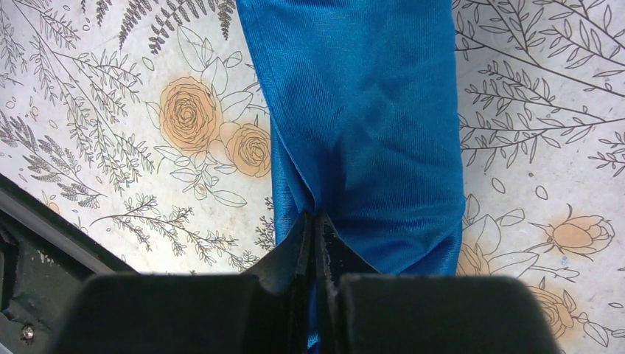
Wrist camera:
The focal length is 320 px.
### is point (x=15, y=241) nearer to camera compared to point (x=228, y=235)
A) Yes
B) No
B) No

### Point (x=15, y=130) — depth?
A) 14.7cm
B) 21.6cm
B) 21.6cm

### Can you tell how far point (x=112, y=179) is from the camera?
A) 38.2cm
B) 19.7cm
B) 19.7cm

